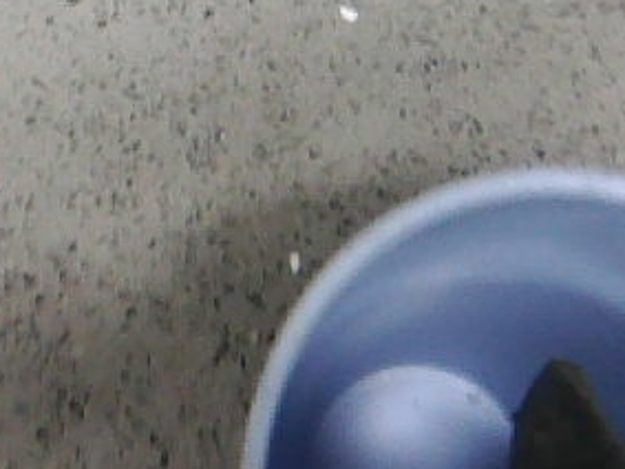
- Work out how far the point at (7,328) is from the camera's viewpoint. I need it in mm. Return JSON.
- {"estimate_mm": 232}
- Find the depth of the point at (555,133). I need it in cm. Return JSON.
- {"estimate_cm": 25.1}
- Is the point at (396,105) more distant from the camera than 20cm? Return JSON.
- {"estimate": true}
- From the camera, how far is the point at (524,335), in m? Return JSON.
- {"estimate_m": 0.192}
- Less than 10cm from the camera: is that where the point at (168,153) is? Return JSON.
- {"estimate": false}
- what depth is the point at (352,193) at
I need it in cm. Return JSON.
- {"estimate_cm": 24.4}
